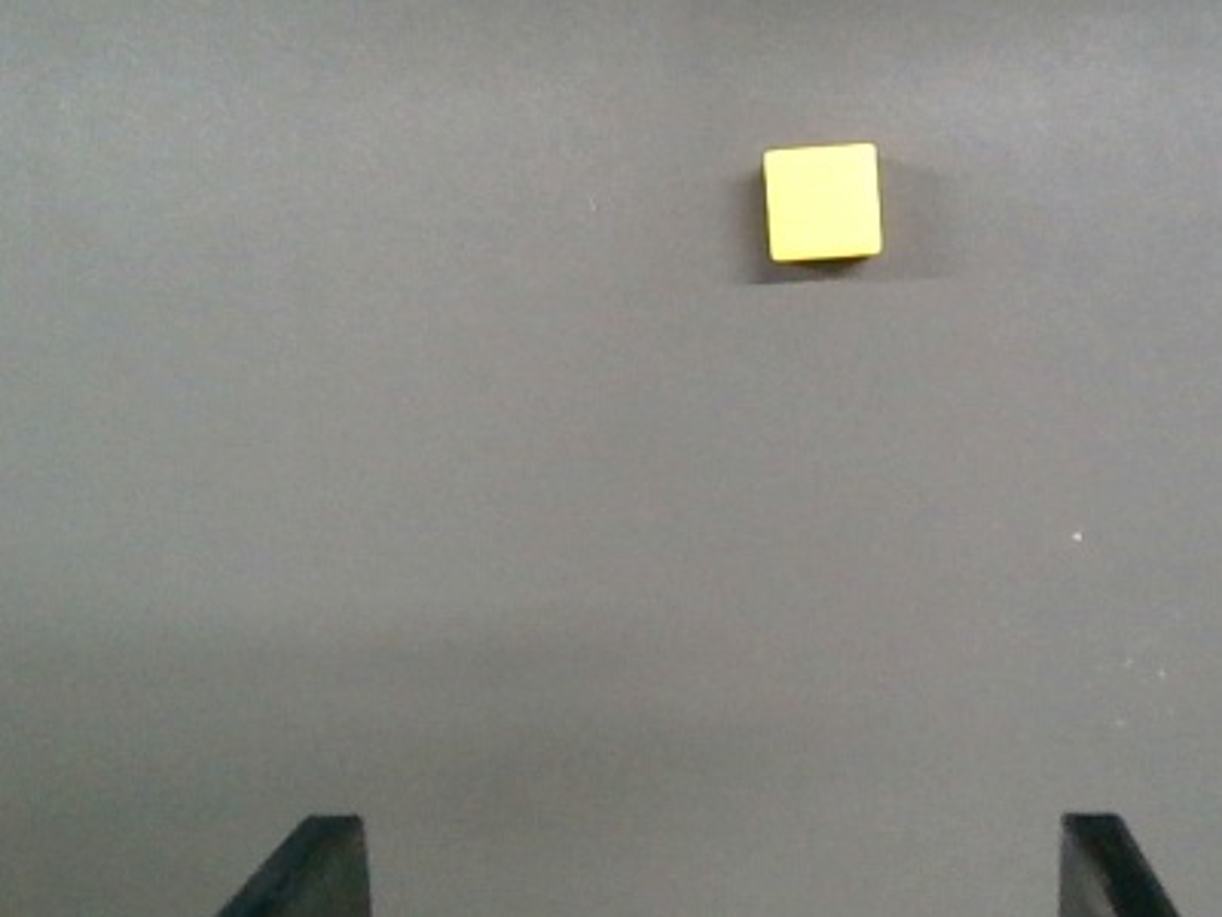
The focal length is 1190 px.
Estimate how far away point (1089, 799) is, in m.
0.623
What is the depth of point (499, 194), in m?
0.589
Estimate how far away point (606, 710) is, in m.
0.626
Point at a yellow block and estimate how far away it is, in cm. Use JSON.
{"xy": [826, 203], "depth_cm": 53.5}
